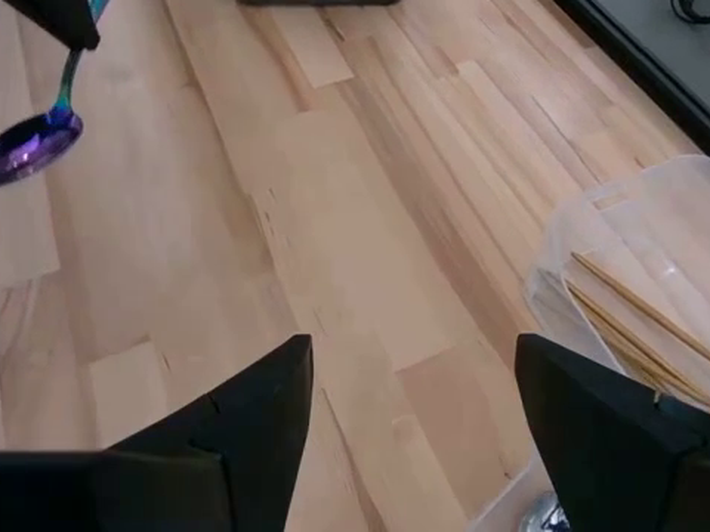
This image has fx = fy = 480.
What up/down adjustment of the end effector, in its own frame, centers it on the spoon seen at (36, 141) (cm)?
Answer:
Up by 3.3 centimetres
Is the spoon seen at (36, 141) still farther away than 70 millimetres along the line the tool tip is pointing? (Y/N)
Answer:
Y
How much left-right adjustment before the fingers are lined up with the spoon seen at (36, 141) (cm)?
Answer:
Left by 17.0 centimetres
